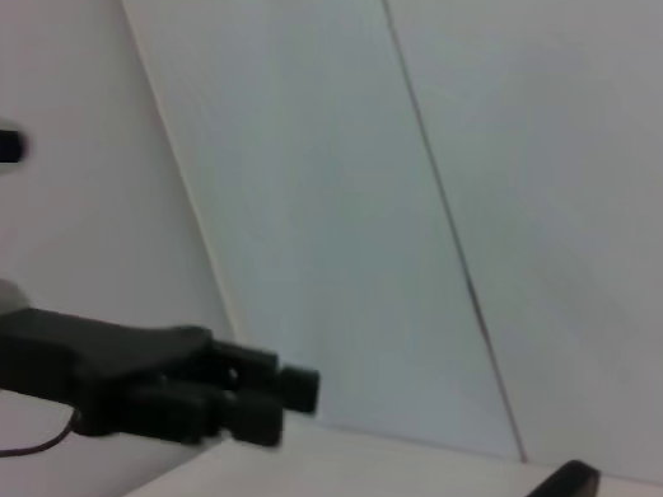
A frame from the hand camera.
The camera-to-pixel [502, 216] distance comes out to 60.0 cm.
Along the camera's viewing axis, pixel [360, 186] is 72.4 cm out.
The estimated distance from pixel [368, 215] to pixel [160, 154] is 34.9 cm.
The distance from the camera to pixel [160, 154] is 96.0 cm.
